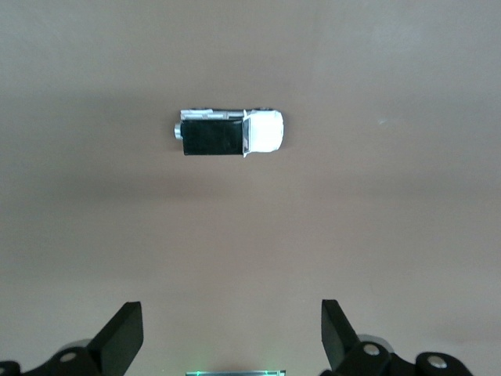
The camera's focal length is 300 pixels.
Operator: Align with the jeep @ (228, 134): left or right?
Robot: left
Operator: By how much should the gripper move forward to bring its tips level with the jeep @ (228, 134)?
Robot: around 19.7 centimetres
